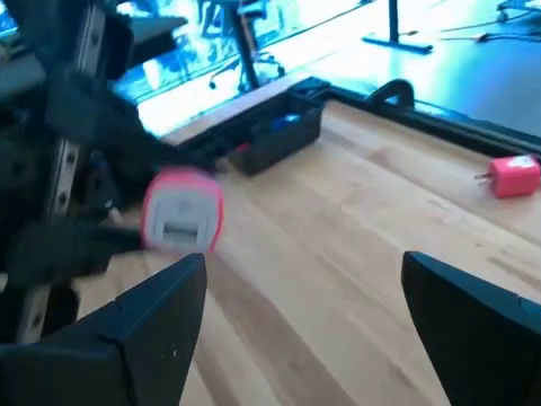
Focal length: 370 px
Weighing the point at (138,305) against the point at (171,156) for camera distance, the nearer is the point at (138,305).
The range offset of the point at (335,19) beyond the point at (19,271) is 3365mm.
The point at (69,196) and the point at (381,156) sit about 407mm from each other.
The camera sees the point at (306,232) at a depth of 419mm.
The point at (381,156) appears at a camera distance of 497mm.
The camera sees the point at (69,196) at a depth of 183mm.
